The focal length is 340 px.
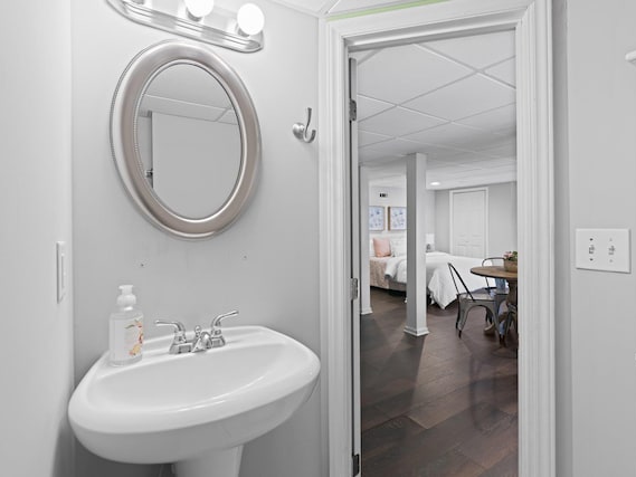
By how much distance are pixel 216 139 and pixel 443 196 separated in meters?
8.91

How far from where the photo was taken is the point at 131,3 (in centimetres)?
106

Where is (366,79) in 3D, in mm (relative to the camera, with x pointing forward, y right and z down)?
(2307, 323, -1072)

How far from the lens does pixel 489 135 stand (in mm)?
3827

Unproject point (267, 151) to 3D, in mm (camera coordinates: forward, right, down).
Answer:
(1320, -196, -339)

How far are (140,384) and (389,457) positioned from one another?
1.52 metres

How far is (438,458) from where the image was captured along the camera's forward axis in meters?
1.88

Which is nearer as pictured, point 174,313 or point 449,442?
point 174,313

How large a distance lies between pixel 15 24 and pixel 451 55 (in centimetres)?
205

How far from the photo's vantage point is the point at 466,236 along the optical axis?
28.7 feet

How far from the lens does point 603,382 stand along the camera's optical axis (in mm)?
1005

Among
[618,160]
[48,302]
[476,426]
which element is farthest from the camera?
[476,426]

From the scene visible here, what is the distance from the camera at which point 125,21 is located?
107cm

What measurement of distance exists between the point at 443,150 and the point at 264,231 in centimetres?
383

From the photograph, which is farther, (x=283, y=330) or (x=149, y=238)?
(x=283, y=330)

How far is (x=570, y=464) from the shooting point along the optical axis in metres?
1.09

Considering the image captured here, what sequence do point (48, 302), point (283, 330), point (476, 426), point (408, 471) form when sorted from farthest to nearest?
point (476, 426) > point (408, 471) > point (283, 330) > point (48, 302)

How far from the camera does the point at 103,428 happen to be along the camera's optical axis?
2.27 ft

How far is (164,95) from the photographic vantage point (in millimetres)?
1139

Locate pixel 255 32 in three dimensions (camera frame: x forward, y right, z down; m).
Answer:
(1.22, -0.23, -0.74)

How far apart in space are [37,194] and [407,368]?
314 centimetres

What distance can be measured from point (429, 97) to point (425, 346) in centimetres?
252

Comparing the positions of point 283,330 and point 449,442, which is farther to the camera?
point 449,442
